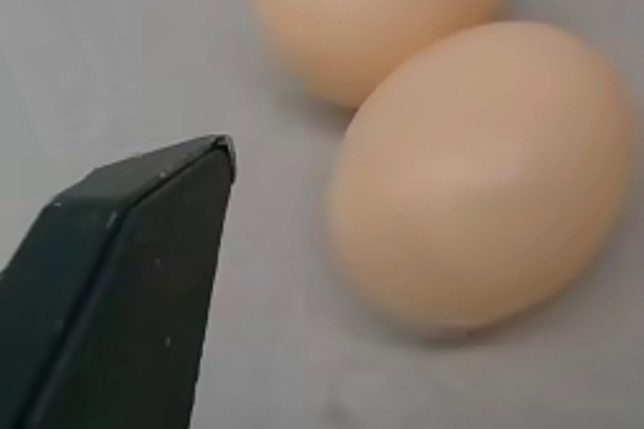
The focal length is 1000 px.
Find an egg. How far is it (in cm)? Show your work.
Location: (485, 166)
Opposite edges: (364, 295), (602, 56)
Size in the image = √((602 − 364)² + (295 − 56)²) = 337 px
Actual size ≈ 4.8 cm
Distance from the camera = focal length × actual size ÷ size in the image = 1000 × 4.8 ÷ 337 = 14.2 cm
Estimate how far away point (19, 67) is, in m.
0.179
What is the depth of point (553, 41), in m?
0.143
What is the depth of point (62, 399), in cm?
6.3
